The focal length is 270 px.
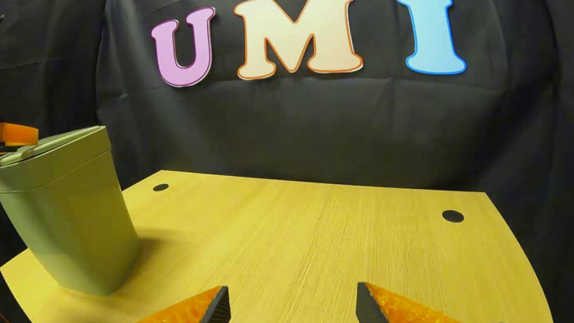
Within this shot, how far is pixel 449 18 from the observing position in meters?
0.499

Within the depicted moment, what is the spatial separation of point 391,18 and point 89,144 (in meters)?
0.723

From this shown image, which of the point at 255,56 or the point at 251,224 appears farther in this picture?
the point at 255,56

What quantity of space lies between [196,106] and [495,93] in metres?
0.866

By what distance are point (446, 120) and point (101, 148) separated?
739 mm

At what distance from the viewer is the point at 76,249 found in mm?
270

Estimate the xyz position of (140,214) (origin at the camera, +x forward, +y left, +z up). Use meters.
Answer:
(0.589, 0.371, -0.140)

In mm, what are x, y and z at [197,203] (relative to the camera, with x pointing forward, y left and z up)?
(639, 227, -114)

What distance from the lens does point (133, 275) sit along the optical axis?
36.4 cm

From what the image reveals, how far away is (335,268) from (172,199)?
0.494 metres

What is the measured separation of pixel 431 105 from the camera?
584 mm

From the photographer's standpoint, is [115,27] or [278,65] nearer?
[278,65]

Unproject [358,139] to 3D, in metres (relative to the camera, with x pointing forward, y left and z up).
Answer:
(0.673, -0.186, 0.069)

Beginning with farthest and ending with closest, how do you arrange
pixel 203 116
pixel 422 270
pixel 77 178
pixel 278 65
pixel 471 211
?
1. pixel 203 116
2. pixel 278 65
3. pixel 471 211
4. pixel 422 270
5. pixel 77 178

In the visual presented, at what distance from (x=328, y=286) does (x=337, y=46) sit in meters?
0.614

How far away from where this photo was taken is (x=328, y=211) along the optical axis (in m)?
0.563

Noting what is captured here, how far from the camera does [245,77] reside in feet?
2.385

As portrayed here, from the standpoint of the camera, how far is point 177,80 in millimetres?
806

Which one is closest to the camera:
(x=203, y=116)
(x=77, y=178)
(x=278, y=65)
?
(x=77, y=178)

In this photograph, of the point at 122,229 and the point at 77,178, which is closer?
the point at 77,178

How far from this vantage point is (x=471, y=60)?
510mm

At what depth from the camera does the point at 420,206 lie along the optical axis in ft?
1.817

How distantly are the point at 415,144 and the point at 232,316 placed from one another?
59.8 centimetres
